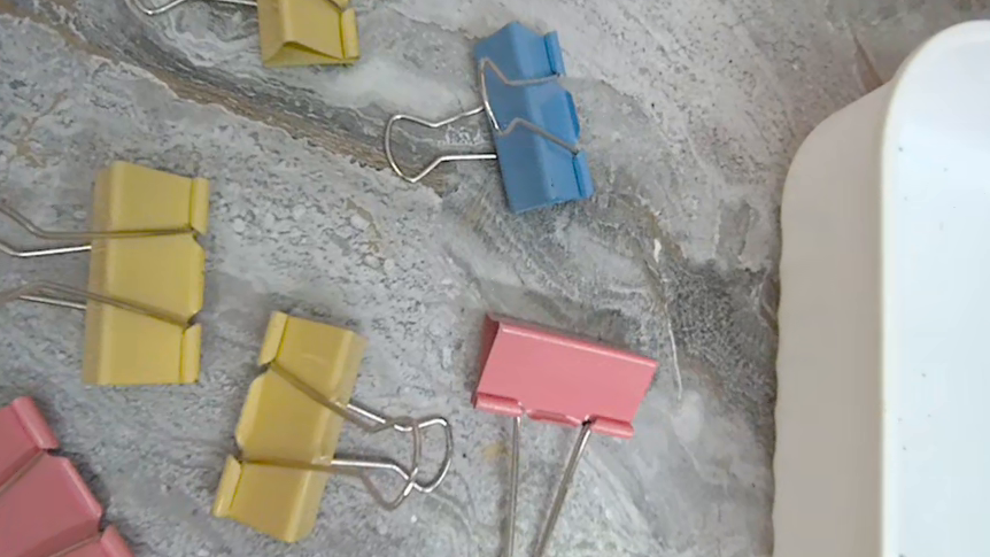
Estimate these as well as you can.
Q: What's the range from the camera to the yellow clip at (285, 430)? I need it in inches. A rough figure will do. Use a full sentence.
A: In camera coordinates, the yellow clip at (285, 430) has a depth of 8 in.
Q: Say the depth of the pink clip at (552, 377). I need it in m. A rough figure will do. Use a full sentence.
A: Measured from the camera, the pink clip at (552, 377) is 0.22 m away.
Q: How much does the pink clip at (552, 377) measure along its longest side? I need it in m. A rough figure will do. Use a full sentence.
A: The true length of the pink clip at (552, 377), not its pixel size, is 0.05 m.
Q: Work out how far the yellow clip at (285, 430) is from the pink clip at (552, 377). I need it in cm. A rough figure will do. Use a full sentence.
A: The real-world distance between the yellow clip at (285, 430) and the pink clip at (552, 377) is approximately 7 cm.
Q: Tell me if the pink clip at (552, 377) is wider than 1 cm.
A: Yep.
